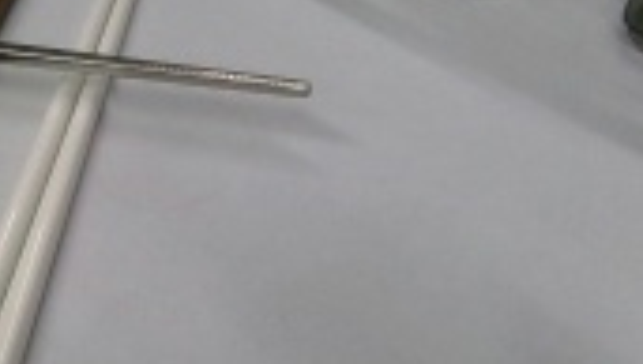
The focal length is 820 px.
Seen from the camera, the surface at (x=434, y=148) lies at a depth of 0.192 m.
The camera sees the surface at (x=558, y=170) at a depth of 0.187 m.
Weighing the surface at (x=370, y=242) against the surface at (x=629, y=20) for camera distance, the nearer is the surface at (x=370, y=242).
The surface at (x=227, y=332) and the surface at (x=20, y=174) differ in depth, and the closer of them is the surface at (x=227, y=332).
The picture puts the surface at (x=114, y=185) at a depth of 0.187 m.
